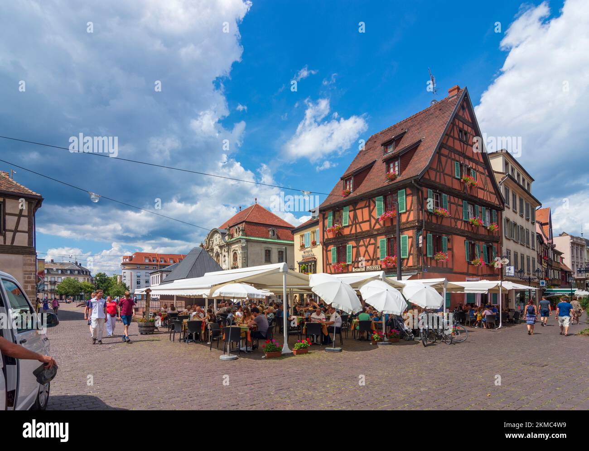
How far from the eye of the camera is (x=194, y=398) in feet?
21.8

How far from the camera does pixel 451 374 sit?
8.79m

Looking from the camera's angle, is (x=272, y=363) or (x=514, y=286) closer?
(x=272, y=363)

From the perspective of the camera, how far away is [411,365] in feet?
33.3

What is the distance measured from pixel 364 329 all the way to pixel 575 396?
30.1 feet

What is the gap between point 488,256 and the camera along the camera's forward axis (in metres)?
30.9

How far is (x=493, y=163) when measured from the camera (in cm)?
3669

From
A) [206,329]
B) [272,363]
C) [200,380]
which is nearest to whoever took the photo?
[200,380]

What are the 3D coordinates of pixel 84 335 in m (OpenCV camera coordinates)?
(-9.33, 4.89, 17.75)

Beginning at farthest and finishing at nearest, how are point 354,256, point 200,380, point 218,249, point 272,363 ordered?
point 218,249 → point 354,256 → point 272,363 → point 200,380

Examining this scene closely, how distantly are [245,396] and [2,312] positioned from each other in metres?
4.02

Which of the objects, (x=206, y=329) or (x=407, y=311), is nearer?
(x=206, y=329)

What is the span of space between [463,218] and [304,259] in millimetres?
14890

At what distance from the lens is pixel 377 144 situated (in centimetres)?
3334

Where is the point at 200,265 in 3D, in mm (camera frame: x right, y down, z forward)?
(-7981, 3423, 33906)

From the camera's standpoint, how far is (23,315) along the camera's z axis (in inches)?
193

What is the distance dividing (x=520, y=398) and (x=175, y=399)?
5.76 m

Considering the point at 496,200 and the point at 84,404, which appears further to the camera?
the point at 496,200

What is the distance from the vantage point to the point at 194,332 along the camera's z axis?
15.0m

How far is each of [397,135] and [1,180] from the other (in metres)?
26.9

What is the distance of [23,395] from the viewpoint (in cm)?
399

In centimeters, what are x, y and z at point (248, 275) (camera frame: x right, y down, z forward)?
(-149, 163, 1295)

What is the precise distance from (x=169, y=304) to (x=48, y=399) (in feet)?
89.3
